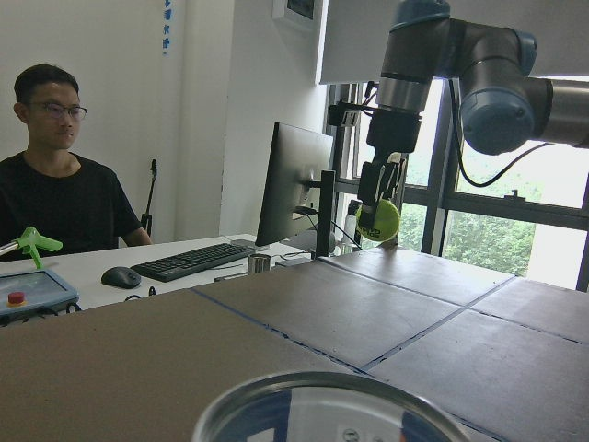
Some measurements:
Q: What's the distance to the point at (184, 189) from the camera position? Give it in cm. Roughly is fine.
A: It's 266 centimeters away.
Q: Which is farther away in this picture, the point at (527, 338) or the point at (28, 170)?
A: The point at (28, 170), by depth.
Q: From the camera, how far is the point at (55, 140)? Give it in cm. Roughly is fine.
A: Looks like 138 centimeters.
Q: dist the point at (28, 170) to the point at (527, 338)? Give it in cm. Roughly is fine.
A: ~147 centimeters
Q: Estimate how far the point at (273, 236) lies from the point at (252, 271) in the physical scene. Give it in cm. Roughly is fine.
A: That's roughly 15 centimeters.
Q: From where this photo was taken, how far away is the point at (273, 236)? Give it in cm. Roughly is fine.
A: About 115 centimeters from the camera.
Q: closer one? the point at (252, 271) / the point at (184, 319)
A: It's the point at (184, 319).
